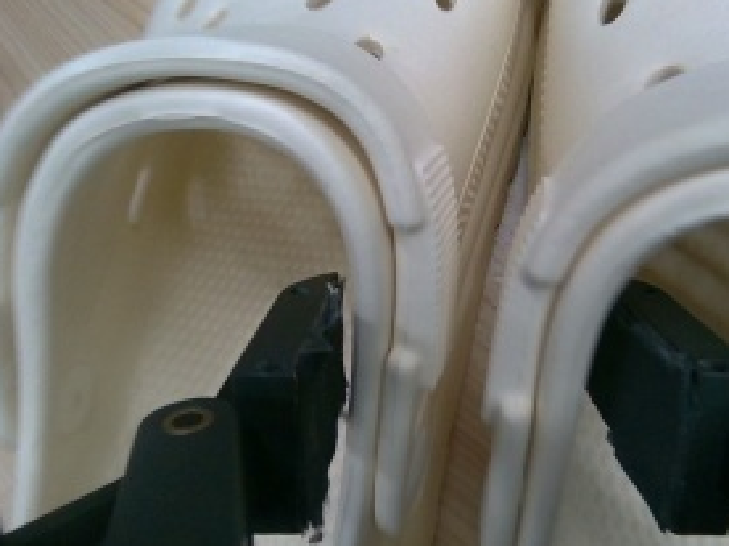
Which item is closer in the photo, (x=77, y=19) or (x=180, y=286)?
(x=180, y=286)

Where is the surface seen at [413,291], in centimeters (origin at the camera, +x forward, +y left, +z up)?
(8.6, -0.7, -0.3)

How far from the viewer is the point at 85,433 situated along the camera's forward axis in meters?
0.14

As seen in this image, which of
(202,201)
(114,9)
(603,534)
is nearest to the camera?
(603,534)

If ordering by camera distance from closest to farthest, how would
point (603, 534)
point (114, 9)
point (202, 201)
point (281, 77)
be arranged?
point (281, 77) < point (603, 534) < point (202, 201) < point (114, 9)

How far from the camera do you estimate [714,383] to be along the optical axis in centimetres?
6.5

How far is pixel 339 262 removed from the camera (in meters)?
0.18

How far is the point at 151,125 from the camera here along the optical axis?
89mm

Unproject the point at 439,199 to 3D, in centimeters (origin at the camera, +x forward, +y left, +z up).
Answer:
(7.4, -1.0, 1.0)

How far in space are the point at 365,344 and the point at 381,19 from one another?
0.175ft

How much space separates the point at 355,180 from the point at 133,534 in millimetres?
49

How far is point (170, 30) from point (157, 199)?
0.153 feet

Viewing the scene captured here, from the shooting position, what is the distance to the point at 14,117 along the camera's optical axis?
9.4 cm

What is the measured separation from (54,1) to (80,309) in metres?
0.17

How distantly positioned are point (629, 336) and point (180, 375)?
0.473 feet

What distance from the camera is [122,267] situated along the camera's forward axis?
151 millimetres

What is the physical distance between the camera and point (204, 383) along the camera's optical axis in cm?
18.2

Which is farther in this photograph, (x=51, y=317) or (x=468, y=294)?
(x=468, y=294)

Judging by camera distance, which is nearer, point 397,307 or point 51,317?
point 397,307

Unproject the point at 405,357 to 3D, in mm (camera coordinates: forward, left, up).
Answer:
(89, -7, -13)

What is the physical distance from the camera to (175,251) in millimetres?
188

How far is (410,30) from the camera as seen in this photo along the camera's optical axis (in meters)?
0.10
